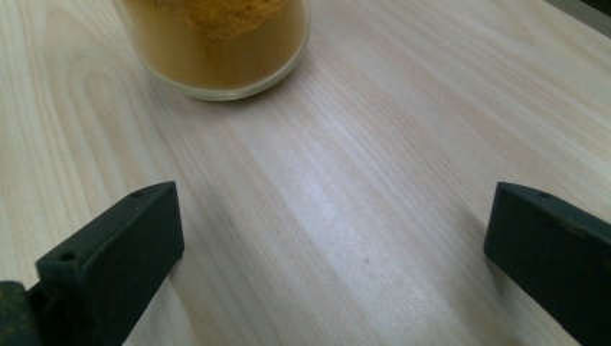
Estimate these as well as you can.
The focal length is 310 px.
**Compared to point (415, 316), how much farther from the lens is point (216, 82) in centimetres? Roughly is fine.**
3 cm, approximately.

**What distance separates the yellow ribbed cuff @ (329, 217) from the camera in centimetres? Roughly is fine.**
There isn't a yellow ribbed cuff in this view.

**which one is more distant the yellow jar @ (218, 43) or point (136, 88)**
That would be point (136, 88).

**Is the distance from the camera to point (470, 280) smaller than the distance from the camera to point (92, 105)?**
Yes

